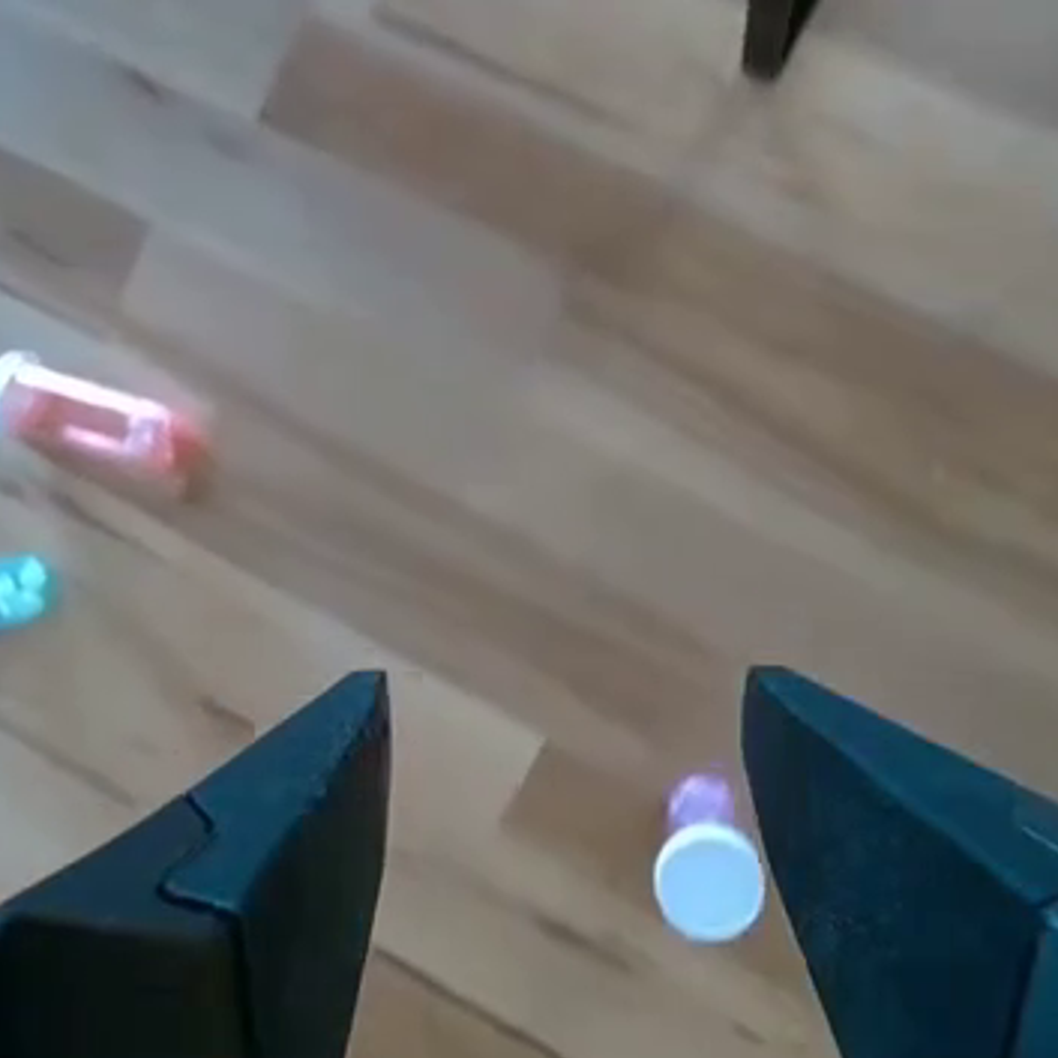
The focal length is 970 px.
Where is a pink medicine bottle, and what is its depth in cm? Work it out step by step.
Pixel: (46, 406)
Edges: (76, 454), (101, 384)
Apparent size = √((101 − 76)² + (454 − 384)²) = 74 px
Physical size ≈ 2.5 cm
Distance from the camera = focal length × physical size / apparent size = 970 × 2.5 / 74 = 32.8 cm
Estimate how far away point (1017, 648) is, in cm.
27.7
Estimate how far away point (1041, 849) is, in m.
0.065
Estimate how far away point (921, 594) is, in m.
0.282
